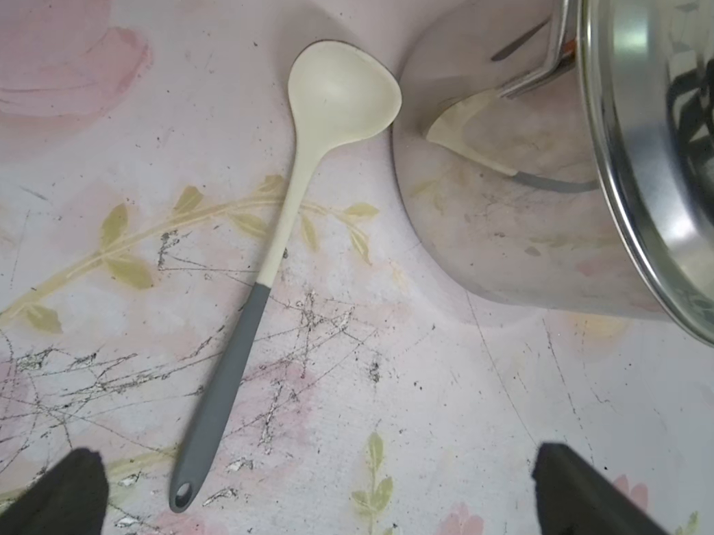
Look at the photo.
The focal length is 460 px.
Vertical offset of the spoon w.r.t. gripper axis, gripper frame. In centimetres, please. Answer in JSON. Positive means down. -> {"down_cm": -1.1}
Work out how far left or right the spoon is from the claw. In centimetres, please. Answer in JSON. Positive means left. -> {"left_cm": -1.8}
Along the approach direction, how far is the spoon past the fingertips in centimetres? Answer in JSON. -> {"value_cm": 26.7}
